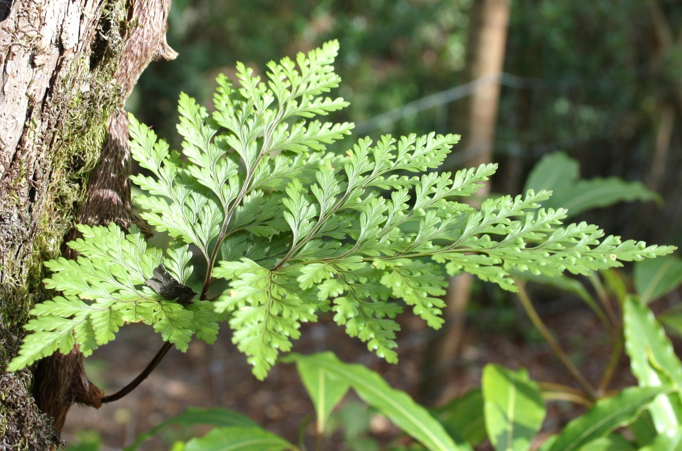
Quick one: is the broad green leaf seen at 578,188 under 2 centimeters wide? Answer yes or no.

No

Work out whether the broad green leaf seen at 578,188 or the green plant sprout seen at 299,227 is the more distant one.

broad green leaf

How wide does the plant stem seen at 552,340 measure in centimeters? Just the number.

0.6

